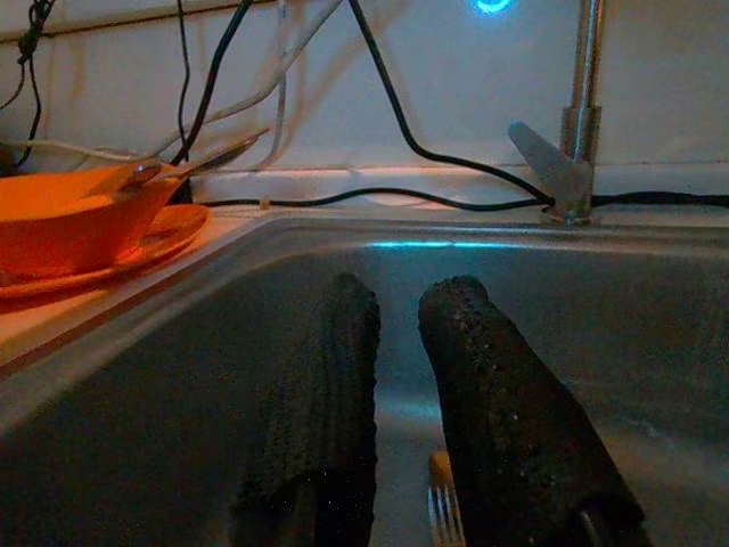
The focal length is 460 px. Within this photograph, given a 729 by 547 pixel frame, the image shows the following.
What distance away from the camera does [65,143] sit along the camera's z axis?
22.28 inches

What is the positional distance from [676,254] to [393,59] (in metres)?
0.281

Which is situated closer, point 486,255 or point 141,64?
point 486,255

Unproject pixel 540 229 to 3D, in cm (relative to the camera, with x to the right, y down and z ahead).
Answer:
(13.7, -3.0, 35.7)

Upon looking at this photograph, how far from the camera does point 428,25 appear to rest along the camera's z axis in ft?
1.299

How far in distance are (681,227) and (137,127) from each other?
21.48 inches

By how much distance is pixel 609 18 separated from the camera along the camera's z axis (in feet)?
1.175

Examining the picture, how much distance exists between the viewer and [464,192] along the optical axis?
1.397ft

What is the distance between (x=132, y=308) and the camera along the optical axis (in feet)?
0.928

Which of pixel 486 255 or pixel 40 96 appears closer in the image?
pixel 486 255

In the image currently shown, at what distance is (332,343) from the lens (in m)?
0.075

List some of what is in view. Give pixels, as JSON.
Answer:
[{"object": "orange handle", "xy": [441, 465]}]

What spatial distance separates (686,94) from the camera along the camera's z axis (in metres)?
0.363

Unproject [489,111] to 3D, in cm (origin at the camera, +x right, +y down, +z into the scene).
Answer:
(10.9, -13.9, 40.2)

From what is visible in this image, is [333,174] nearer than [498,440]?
No

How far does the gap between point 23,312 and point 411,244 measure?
0.899ft

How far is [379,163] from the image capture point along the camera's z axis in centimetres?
46.2

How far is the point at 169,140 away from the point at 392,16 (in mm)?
275
